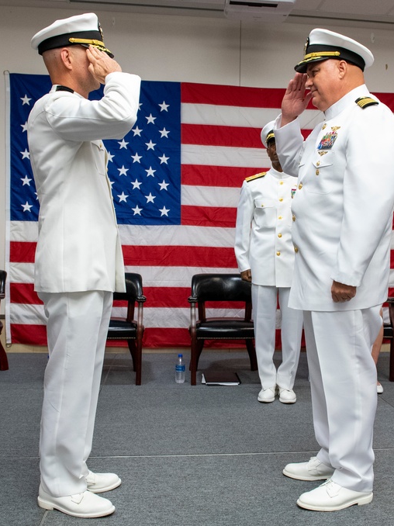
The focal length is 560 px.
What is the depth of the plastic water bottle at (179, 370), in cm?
421.5
